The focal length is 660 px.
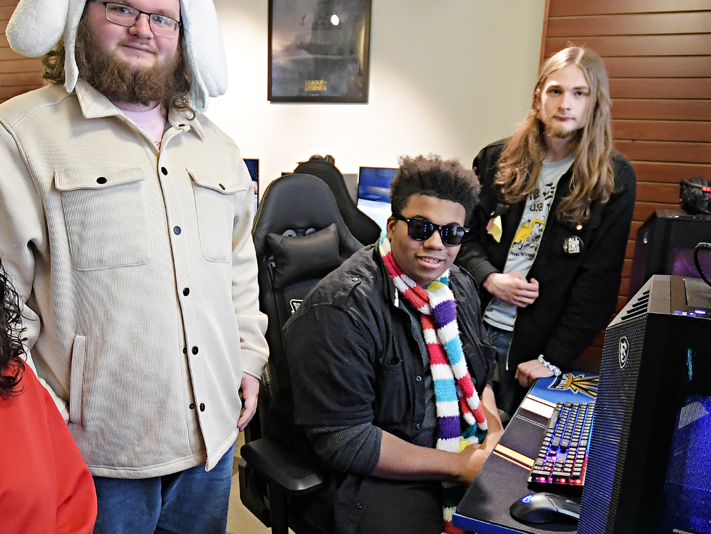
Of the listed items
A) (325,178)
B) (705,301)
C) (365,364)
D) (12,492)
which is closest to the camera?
(705,301)

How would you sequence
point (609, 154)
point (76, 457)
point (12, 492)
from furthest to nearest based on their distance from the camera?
point (609, 154) > point (76, 457) > point (12, 492)

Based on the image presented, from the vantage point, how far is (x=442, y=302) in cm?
178

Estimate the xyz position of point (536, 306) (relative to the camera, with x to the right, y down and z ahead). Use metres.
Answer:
(0.62, 0.14, 2.38)

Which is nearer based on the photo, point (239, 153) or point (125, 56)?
point (125, 56)

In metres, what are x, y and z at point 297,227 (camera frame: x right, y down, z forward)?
(-0.19, -0.13, 2.19)

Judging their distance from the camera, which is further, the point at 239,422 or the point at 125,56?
the point at 239,422

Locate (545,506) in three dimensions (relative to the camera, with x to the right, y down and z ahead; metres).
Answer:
(0.34, 0.43, 1.20)

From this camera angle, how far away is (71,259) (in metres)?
1.34

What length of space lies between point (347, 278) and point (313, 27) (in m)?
3.11

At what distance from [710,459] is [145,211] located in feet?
3.59

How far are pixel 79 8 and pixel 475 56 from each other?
9.79 ft

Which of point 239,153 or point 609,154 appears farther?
point 609,154

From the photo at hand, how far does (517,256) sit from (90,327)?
1.54 metres

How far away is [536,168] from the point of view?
237 cm

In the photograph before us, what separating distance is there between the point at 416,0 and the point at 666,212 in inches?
95.1

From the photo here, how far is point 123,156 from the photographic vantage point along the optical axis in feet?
4.52

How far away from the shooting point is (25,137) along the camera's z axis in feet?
4.28

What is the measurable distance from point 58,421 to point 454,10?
3.48 metres

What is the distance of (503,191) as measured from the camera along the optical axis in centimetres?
241

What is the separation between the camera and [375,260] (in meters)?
1.73

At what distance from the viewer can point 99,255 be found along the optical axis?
1331mm

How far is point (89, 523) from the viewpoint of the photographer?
1131mm
